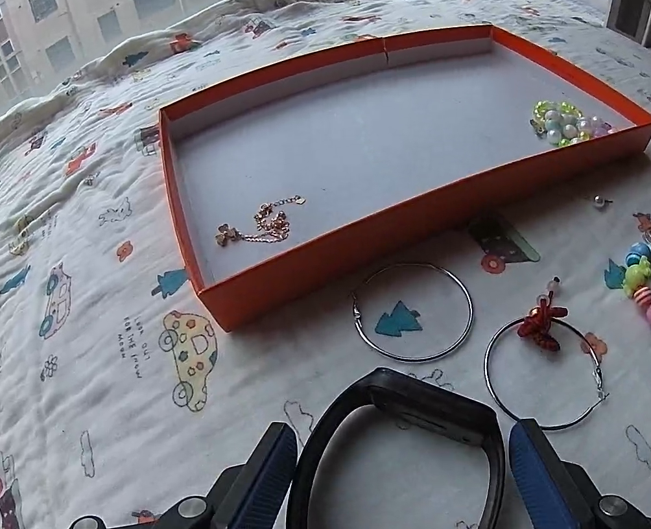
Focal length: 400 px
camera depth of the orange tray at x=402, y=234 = 0.171 m
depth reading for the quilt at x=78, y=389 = 0.164 m
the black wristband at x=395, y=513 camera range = 0.112 m
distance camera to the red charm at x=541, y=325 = 0.134 m
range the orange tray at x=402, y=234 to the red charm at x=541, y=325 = 0.070 m
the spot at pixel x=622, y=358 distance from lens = 0.128 m
